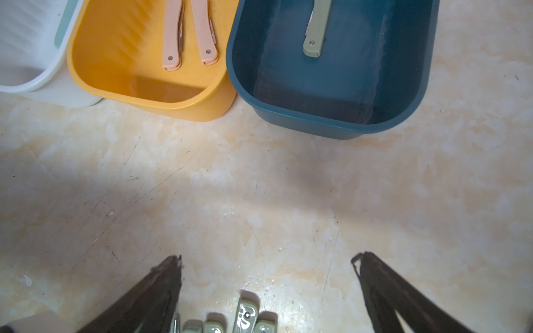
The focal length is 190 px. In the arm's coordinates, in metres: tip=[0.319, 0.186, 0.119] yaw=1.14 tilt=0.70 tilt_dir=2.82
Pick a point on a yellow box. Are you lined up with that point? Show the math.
Yellow box: at (115, 43)
Spot straight below the gripper: (276, 240)
Gap right in the picture ≈ -0.185 m
Gap up in the picture ≈ 0.204 m
Picture right, in the arm's axes = (cos(yaw), sin(yaw)) = (cos(1.14), sin(1.14)) = (0.418, 0.909)
Picture up, in the arm's axes = (-sin(yaw), cos(yaw)) = (-0.909, 0.418)
Move = gap right * picture right + gap up * picture up = -0.185 * (0.418, 0.909) + 0.204 * (-0.909, 0.418) = (-0.263, -0.083) m
Goal = tip + move = (0.319, 0.186) + (-0.263, -0.083) = (0.056, 0.103) m
Distance to move = sqrt((-0.263)^2 + (-0.083)^2) = 0.276 m
Lined up (within 0.02 m)? 0.276 >= 0.02, so no
